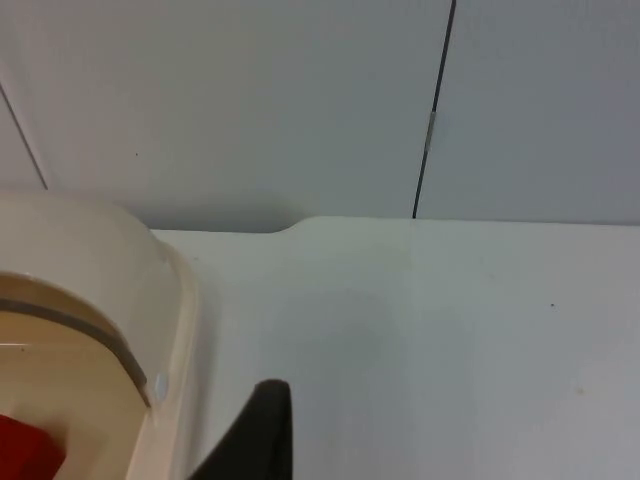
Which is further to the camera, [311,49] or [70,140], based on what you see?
[70,140]

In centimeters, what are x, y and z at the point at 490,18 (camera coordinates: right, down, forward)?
(13.4, -18.7, 48.0)

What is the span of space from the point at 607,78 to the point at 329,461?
393mm

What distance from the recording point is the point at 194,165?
2.030ft

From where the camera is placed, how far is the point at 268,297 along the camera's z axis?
591 millimetres

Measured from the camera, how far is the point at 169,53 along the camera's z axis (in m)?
0.518

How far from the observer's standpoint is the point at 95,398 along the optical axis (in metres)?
0.522

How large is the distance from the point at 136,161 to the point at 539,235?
425 millimetres

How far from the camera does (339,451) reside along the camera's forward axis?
490 millimetres

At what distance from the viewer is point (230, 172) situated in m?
0.624

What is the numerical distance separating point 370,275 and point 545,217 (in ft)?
0.671

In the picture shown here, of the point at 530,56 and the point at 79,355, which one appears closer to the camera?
the point at 530,56

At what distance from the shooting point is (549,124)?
55.9cm

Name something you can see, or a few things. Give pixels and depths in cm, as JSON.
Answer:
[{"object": "red block", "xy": [25, 451], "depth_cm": 44.2}, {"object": "grey partition wall", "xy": [300, 100], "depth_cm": 54.9}]

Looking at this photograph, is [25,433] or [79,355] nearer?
[25,433]

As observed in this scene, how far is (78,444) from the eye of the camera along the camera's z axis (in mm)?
496

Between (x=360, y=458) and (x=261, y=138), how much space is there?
1.001 feet

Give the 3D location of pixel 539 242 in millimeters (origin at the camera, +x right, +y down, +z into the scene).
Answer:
(231, -16, 641)
